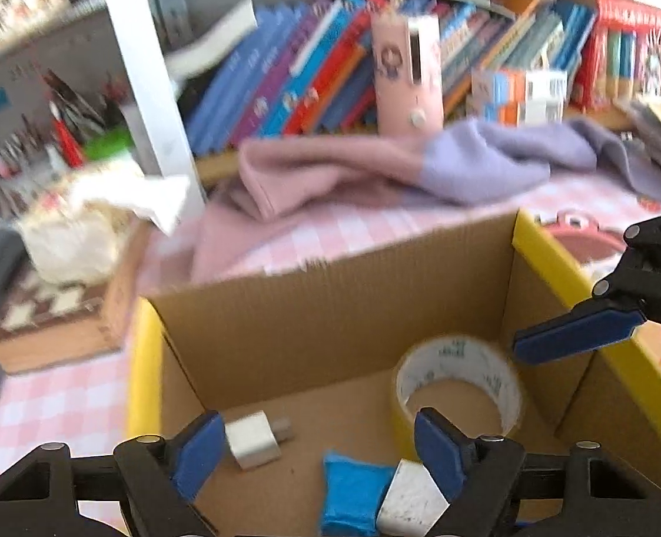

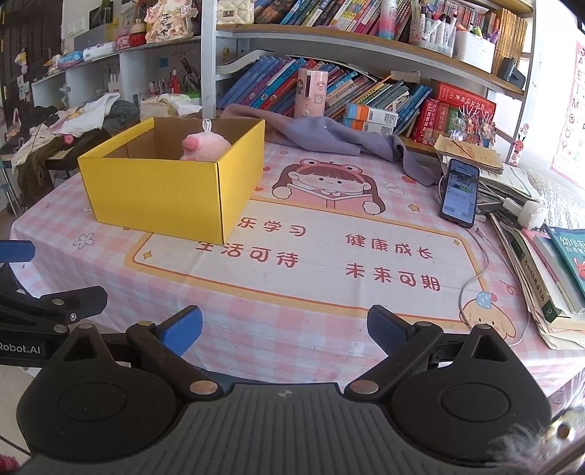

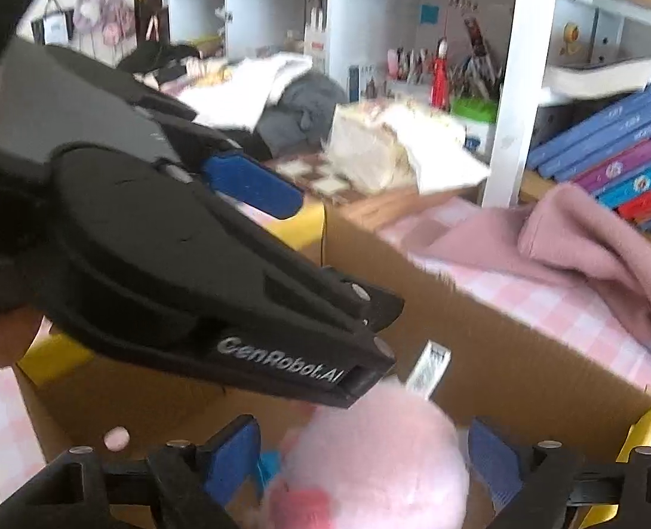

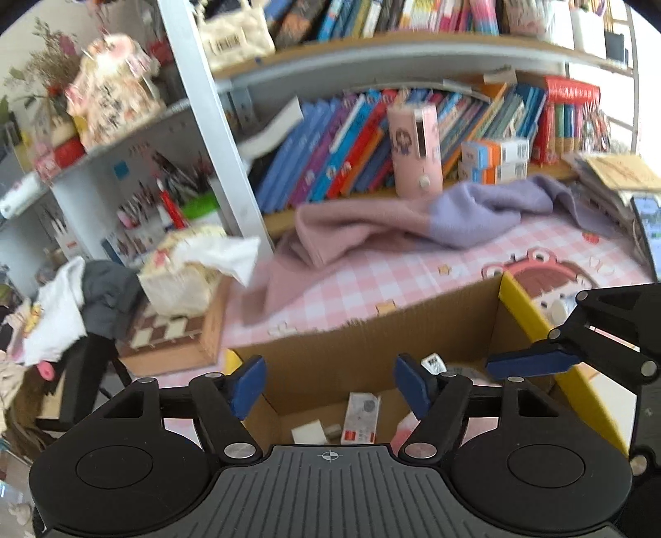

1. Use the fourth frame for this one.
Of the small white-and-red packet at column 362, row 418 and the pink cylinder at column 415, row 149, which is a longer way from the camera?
the pink cylinder
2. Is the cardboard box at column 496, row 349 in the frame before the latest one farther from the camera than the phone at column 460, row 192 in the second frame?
no
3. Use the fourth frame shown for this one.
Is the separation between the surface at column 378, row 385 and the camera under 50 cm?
yes
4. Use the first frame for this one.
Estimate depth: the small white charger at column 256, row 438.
25 cm
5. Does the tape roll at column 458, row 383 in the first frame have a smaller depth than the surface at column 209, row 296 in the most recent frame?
yes
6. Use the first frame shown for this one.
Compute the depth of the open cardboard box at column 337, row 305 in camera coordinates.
26 cm
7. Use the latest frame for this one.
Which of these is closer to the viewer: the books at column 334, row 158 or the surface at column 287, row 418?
the surface at column 287, row 418
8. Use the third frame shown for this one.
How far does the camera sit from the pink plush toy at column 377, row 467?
10 cm
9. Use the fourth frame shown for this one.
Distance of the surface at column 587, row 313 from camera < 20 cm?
yes
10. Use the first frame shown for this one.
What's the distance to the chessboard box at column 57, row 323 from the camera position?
33 cm
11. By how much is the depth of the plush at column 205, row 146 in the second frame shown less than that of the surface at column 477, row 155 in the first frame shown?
12 cm
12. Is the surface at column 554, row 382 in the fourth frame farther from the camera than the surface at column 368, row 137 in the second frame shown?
no
